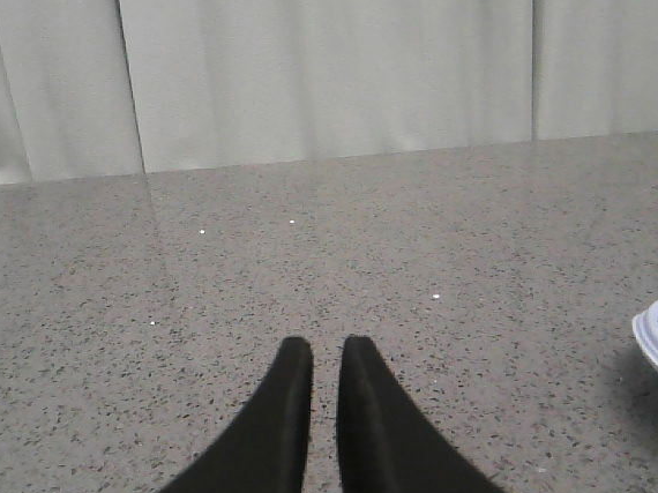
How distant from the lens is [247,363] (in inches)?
11.52

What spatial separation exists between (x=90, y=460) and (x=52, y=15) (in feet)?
1.528

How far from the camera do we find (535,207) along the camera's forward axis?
0.463 metres

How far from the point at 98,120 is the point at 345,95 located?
25.8cm

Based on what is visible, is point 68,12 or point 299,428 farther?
point 68,12

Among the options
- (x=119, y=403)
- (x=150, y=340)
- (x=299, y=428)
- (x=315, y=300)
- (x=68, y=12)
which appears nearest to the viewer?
(x=299, y=428)

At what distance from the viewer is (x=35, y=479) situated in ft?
0.761

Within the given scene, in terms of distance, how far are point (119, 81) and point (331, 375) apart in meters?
0.428

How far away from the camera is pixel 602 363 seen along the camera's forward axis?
0.274 m

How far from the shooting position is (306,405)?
89 millimetres

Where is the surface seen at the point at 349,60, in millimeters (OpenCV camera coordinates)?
(21, -191, 577)

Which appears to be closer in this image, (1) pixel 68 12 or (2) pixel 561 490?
(2) pixel 561 490

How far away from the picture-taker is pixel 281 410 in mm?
85

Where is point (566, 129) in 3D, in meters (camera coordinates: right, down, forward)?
(0.277, -0.136, 0.662)

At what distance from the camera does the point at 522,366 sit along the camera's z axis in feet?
0.903

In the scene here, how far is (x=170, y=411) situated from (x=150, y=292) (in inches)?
4.90

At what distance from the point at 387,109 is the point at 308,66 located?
9.6cm

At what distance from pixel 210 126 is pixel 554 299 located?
0.395 meters

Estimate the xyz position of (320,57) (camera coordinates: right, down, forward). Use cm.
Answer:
(-0.9, -19.3, 57.2)

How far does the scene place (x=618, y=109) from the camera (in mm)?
658

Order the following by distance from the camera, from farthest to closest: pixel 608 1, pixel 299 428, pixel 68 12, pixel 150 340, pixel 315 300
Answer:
pixel 608 1 → pixel 68 12 → pixel 315 300 → pixel 150 340 → pixel 299 428

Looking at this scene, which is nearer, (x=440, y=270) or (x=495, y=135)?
(x=440, y=270)

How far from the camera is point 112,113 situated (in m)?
0.584
